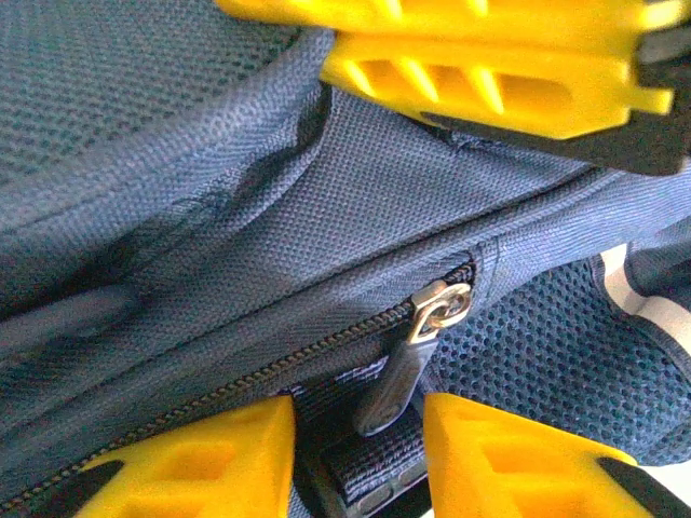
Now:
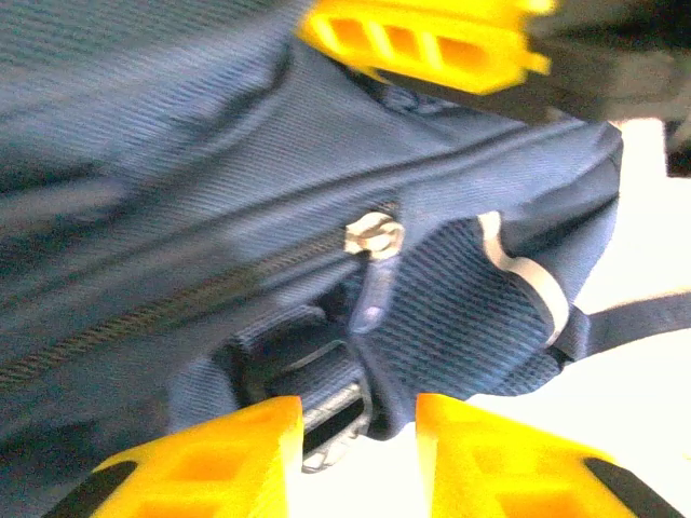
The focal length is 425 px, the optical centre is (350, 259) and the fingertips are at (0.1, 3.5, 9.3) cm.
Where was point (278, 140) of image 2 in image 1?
[314, 208]
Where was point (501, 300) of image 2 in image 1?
[627, 355]
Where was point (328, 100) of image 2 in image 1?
[376, 148]
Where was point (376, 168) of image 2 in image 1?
[445, 226]
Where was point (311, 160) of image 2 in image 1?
[357, 228]
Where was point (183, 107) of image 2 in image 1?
[200, 184]
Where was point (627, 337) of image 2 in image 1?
out of view
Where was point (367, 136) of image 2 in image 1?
[429, 187]
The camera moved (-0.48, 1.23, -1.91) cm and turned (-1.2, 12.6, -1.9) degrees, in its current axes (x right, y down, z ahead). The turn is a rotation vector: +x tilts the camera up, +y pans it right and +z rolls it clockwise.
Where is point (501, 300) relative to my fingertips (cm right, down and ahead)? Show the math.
In image 1: (627, 355)
Lens distortion: small
Corrected for the turn = (627, 355) rotated by (1.2, -12.6, 1.9) degrees = (505, 343)
Disparity in y = 343 - 300 = 43 px
Pixels from centre = 343 - 259 = 84 px
Depth = (focal length * move down - pixels from centre * move ahead) / disparity = (425 * 1.23 - 84 * (-1.91)) / 43 = (522.75 - (-160.44)) / 43 = 683.19 / 43 = 15.9 cm
Right of the camera = (x - centre x) * depth / focal length = (501 - 350) * 15.9 / 425 = 5.6 cm
Down from the camera = (y - centre y) * depth / focal length = (300 - 259) * 15.9 / 425 = 1.5 cm
Offset = (right, down, depth) - fingertips = (5.6, 1.5, 15.9) - (0.1, 3.5, 9.3) = (5.5, -2.0, 6.6) cm
Between the fingers? no
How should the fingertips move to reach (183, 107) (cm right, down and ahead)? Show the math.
In image 1: (200, 184)
Lens distortion: small
Corrected for the turn = (200, 184) rotated by (1.2, -12.6, 1.9) degrees = (86, 159)
Disparity in x = 86 - 183 = -97 px
Pixels from centre = 86 - 350 = -264 px
Depth = (focal length * move right - pixels from centre * move ahead) / disparity = (425 * (-0.48) - (-264) * (-1.91)) / (-97) = (-204 - 504.24) / (-97) = -708.24 / (-97) = 7.3 cm
Right of the camera = (x - centre x) * depth / focal length = (183 - 350) * 7.3 / 425 = -2.9 cm
Down from the camera = (y - centre y) * depth / focal length = (107 - 259) * 7.3 / 425 = -2.6 cm
Offset = (right, down, depth) - fingertips = (-2.9, -2.6, 7.3) - (0.1, 3.5, 9.3) = (-3.0, -6.1, -2.0) cm
Between the fingers? no
